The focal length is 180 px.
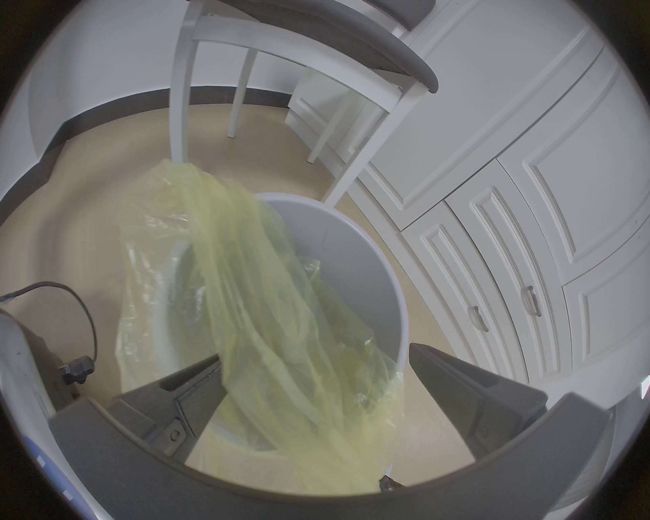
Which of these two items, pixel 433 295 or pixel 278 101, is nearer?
pixel 433 295

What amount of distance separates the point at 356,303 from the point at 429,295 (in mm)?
478

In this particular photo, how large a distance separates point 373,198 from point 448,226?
10.72 inches

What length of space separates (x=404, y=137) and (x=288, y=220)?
48.5 centimetres

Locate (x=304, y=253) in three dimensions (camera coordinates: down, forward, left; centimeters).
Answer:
(-1.0, 25.0, 2.9)

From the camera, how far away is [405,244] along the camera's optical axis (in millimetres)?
578

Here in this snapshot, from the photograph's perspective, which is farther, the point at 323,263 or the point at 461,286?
the point at 461,286

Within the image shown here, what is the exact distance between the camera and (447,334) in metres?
0.563

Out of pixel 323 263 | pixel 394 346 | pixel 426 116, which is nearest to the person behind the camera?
pixel 394 346

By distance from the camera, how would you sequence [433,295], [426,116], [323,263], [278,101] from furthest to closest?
[278,101]
[433,295]
[426,116]
[323,263]

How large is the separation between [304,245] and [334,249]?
4.1 centimetres

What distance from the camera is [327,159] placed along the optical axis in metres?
0.672

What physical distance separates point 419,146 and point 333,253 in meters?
0.448

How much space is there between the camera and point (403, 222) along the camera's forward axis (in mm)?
548

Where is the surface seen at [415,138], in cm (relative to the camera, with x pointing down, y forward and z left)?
(-35.1, 41.3, -26.1)

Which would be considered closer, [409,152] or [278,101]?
[409,152]

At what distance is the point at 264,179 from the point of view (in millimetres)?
503

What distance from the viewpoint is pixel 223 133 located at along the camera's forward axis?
1.709 ft

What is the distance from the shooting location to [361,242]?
0.692 feet

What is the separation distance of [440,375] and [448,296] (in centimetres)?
59.0

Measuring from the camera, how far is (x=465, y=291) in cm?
46.6

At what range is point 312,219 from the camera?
0.204 m

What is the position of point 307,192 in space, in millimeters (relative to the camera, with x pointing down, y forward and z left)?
(-230, 568, 60)
